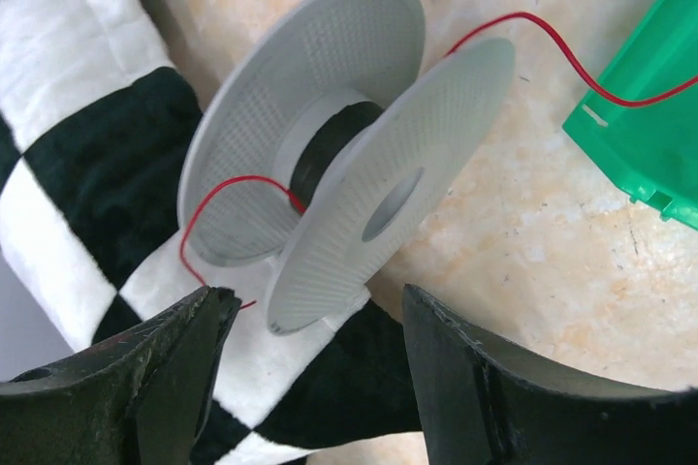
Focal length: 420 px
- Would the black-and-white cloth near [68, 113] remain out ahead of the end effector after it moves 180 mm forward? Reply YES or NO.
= YES
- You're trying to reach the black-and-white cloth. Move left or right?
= left
